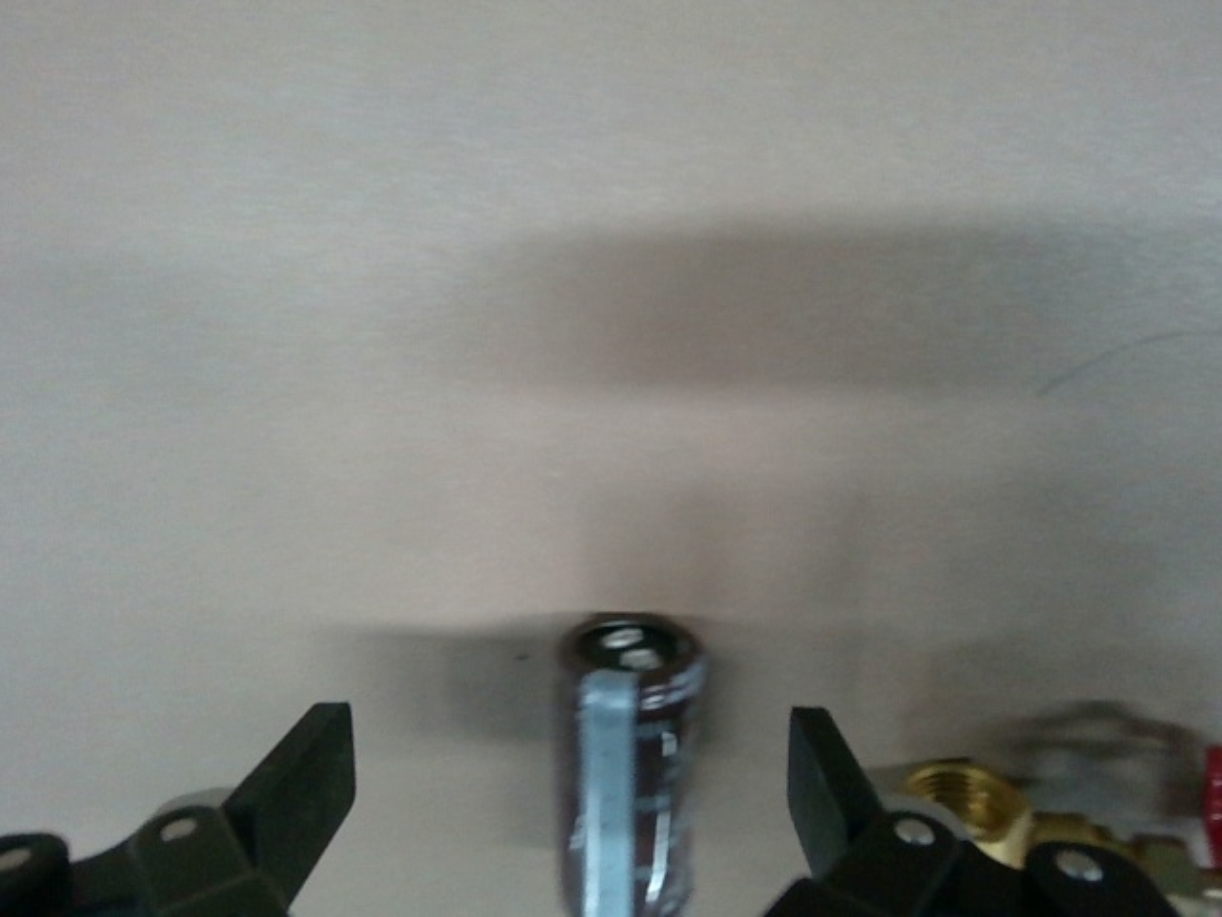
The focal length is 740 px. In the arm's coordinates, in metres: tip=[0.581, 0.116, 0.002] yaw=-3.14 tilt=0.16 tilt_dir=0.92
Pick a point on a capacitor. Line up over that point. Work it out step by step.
Capacitor: at (634, 667)
Where the gripper would land: (570, 746)
Gap right in the picture ~ 0.016 m
Gap up in the picture ~ 0.029 m
Picture right, in the arm's axes = (cos(yaw), sin(yaw)) = (cos(-3.14), sin(-3.14)) = (-1.000, -0.002)
Picture up, in the arm's axes = (-sin(yaw), cos(yaw)) = (0.002, -1.000)
Move = gap right * picture right + gap up * picture up = 0.016 * (-1.000, -0.002) + 0.029 * (0.002, -1.000) = (-0.016, -0.029) m
Goal = tip + move = (0.581, 0.116) + (-0.016, -0.029) = (0.565, 0.087) m
Length of the move = sqrt((-0.016)**2 + (-0.029)**2) = 0.033 m
Lined up already (within 0.02 m)? 0.033 >= 0.02, so no
